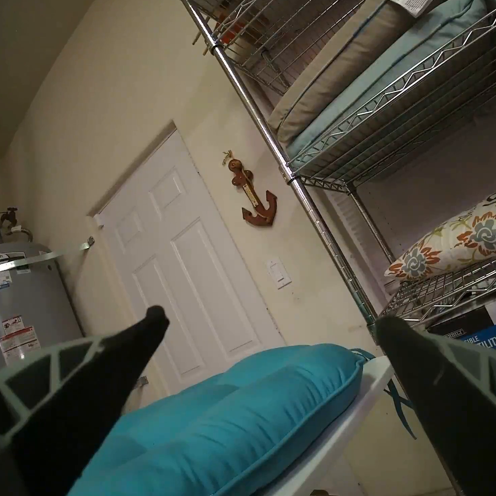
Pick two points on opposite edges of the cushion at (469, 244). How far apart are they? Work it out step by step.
True span: about 10.2 cm
Opposite edges: (453, 217), (480, 261)
Span in pixels = sqrt((480 - 453)^2 + (261 - 217)^2) = 52 px
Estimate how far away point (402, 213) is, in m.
1.128
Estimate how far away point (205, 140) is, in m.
1.418
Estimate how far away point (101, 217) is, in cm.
188.6
